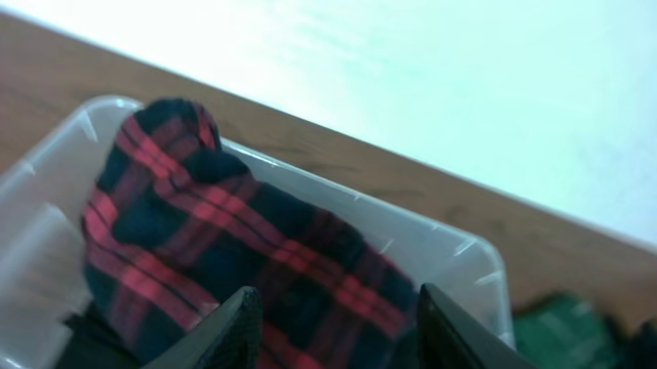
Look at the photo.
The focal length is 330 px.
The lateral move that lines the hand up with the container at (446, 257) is 0.12 m to the right.
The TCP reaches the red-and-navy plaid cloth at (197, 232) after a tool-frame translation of 0.10 m to the left, 0.07 m down and 0.14 m forward.
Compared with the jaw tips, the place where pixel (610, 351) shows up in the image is lower.
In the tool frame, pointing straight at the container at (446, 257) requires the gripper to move down.
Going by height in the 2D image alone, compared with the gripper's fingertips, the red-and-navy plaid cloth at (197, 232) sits higher.
